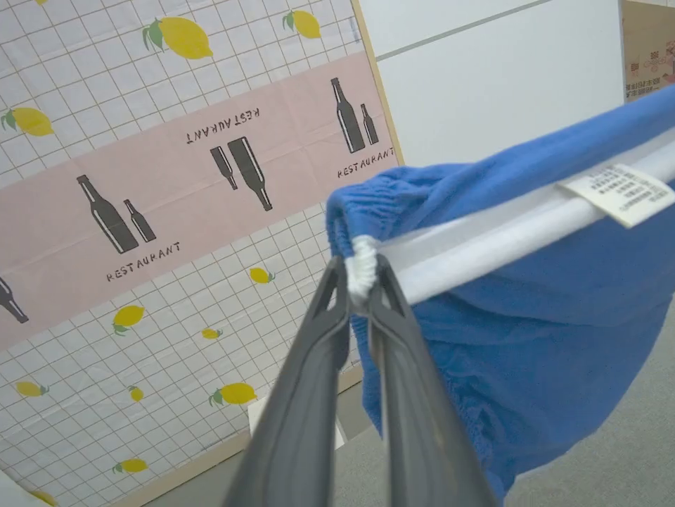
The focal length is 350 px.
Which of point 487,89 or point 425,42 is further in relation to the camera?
point 487,89

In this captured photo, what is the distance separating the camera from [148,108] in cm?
70.9

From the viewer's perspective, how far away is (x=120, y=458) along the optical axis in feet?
3.08

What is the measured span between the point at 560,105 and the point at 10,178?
1.55 meters

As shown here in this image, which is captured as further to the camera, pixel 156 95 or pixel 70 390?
pixel 70 390

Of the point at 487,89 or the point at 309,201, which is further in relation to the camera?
the point at 487,89

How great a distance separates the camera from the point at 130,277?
800mm

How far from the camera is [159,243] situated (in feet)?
2.62

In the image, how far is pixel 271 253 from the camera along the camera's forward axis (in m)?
0.90

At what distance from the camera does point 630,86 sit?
1.20 metres

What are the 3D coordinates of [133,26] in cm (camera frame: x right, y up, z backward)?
(-40.5, 45.1, -65.6)

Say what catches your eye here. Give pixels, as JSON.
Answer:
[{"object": "white label", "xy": [619, 194]}]

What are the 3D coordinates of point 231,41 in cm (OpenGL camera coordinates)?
(-22.8, 45.7, -71.8)

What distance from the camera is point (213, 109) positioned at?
0.75m

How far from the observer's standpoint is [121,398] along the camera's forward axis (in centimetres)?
88.8

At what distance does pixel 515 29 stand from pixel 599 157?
3.857 feet

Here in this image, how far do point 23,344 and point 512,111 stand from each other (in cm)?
149.2

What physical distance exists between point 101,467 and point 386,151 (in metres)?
1.16
